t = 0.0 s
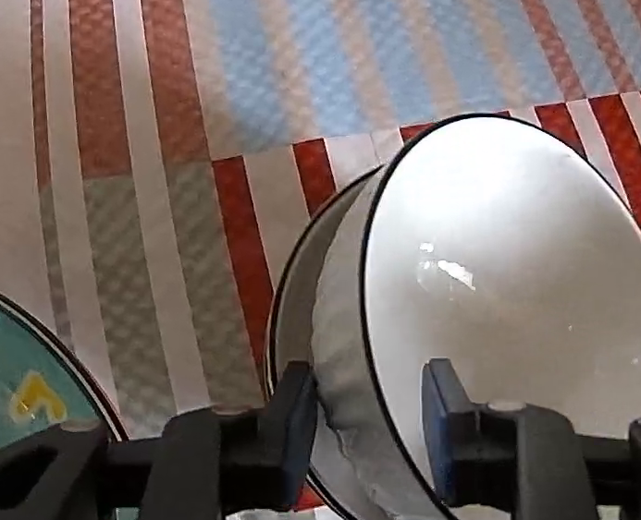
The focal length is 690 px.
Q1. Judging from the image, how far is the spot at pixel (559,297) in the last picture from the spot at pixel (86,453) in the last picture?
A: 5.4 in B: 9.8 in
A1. A: 5.4 in

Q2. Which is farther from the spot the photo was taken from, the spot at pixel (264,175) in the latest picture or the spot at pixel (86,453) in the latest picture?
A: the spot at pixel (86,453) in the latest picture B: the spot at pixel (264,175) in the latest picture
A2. B: the spot at pixel (264,175) in the latest picture

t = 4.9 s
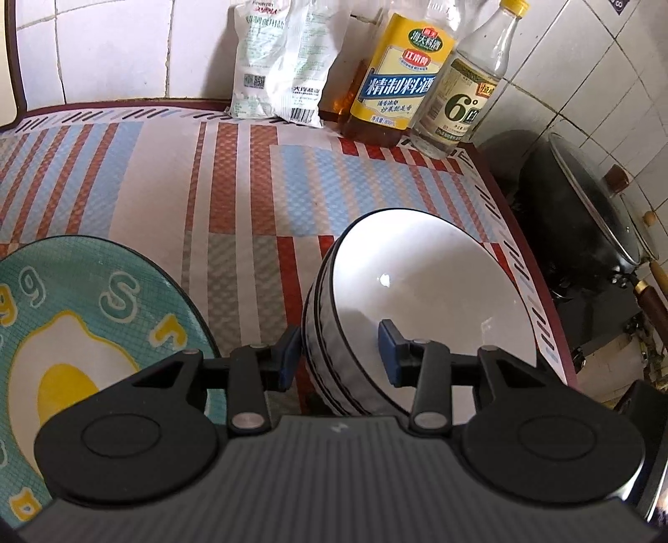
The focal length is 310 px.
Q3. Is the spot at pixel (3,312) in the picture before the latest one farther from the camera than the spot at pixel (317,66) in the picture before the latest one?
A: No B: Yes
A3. A: No

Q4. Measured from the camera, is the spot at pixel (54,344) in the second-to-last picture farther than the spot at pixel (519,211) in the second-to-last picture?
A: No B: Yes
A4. B: Yes

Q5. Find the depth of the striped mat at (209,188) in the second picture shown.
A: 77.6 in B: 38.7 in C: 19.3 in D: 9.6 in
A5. D: 9.6 in

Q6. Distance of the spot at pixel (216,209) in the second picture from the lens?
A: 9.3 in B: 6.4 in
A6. A: 9.3 in

